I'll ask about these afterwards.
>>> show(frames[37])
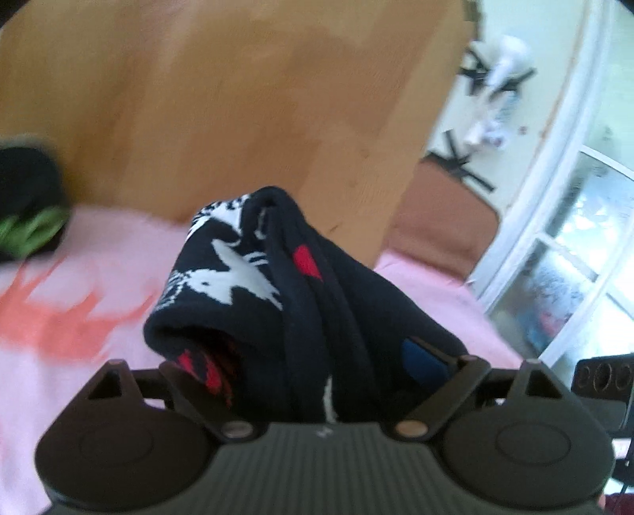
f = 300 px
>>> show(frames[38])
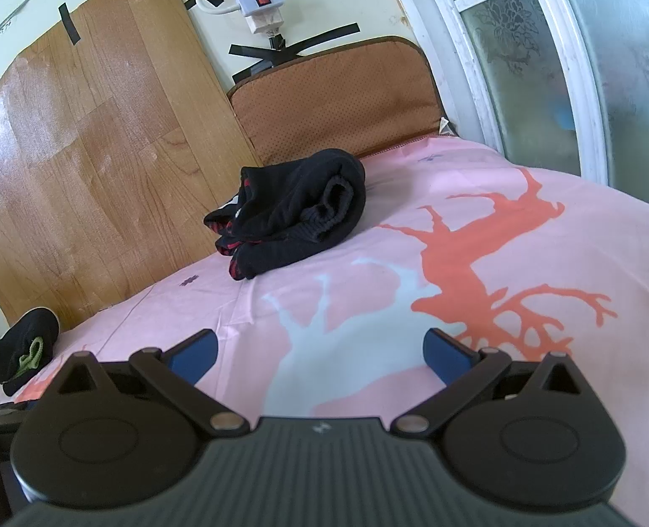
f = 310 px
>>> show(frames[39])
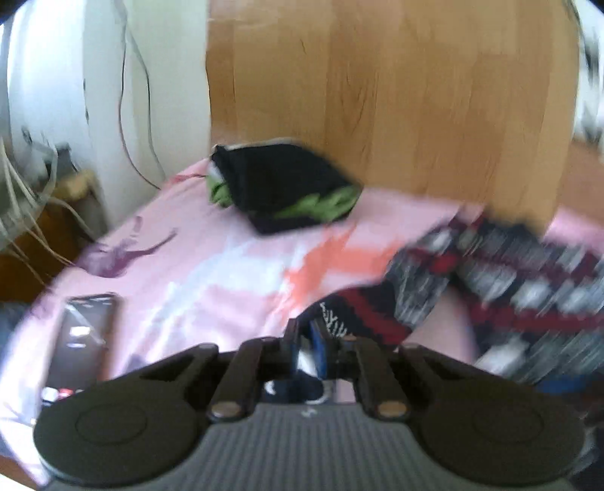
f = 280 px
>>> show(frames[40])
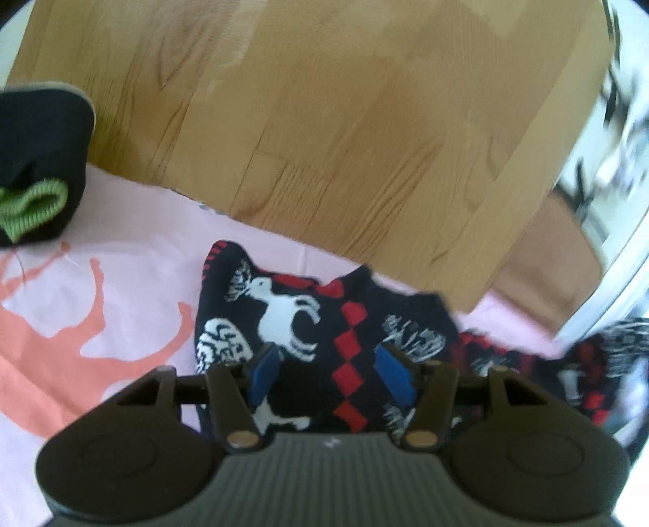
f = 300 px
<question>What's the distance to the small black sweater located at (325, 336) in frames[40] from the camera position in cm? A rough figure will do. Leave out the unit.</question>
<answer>21</answer>
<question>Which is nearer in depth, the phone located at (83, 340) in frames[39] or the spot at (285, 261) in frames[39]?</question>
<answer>phone located at (83, 340) in frames[39]</answer>
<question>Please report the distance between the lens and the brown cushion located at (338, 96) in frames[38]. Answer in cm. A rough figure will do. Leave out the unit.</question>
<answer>46</answer>
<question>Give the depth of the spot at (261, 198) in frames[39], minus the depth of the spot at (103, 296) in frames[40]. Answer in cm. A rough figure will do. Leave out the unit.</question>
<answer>20</answer>
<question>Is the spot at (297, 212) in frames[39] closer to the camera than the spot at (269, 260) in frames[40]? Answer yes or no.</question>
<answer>No</answer>
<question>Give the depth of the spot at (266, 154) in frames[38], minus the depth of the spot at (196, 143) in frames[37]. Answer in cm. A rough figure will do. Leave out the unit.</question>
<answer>11</answer>
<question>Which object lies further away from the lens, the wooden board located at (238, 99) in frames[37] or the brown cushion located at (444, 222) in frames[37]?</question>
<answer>brown cushion</answer>
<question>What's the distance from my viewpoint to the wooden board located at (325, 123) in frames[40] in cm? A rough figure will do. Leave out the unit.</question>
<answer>28</answer>
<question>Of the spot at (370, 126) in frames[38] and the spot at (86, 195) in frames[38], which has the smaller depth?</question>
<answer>spot at (86, 195) in frames[38]</answer>
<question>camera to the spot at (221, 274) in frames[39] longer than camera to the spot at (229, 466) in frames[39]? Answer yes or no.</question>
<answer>Yes</answer>
